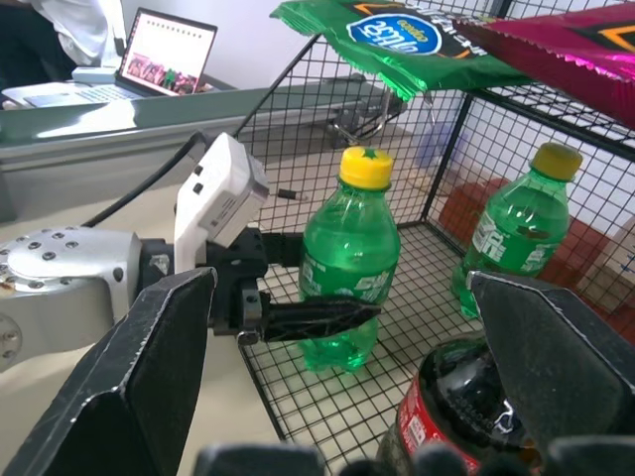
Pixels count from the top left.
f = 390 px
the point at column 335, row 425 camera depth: 26.8cm
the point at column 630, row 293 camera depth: 32.2cm
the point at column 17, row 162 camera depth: 37.4cm
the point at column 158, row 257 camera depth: 21.4cm
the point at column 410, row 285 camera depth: 39.1cm
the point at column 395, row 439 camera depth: 20.1cm
